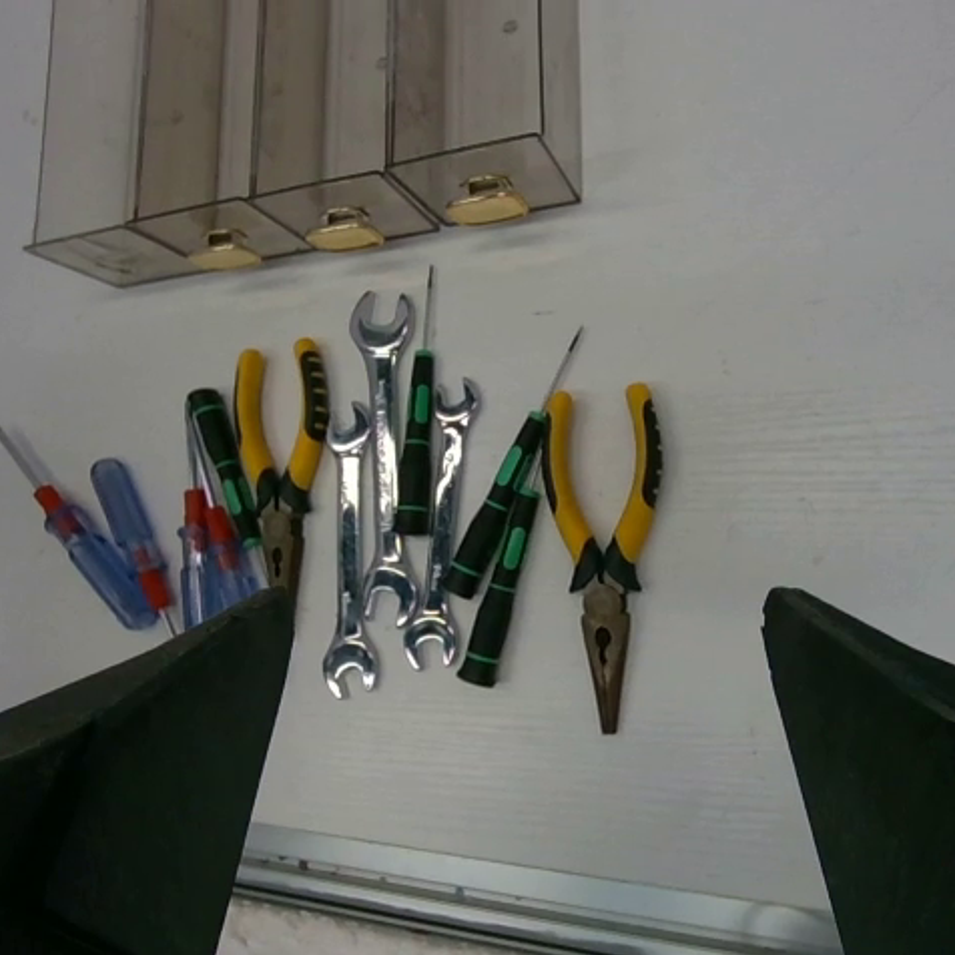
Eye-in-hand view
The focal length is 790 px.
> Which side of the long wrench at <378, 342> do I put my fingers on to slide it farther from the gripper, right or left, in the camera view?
Right
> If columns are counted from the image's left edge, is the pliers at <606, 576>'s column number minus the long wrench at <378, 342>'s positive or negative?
Positive
